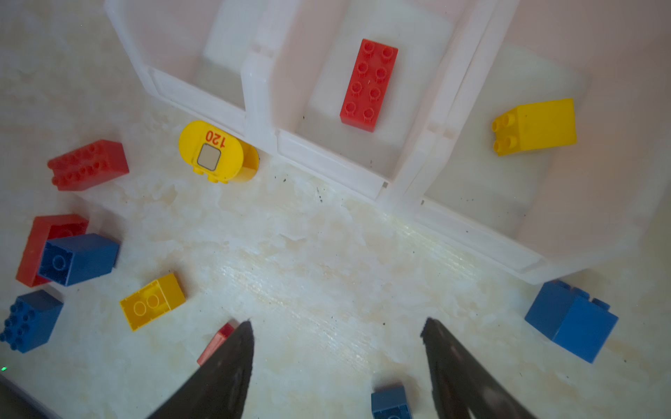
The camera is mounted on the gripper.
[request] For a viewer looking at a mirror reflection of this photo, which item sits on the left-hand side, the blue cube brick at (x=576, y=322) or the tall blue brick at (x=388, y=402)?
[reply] the blue cube brick
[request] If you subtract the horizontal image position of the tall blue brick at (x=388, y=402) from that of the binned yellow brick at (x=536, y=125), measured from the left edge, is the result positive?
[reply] yes
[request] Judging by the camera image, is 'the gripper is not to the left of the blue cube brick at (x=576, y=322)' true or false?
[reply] false
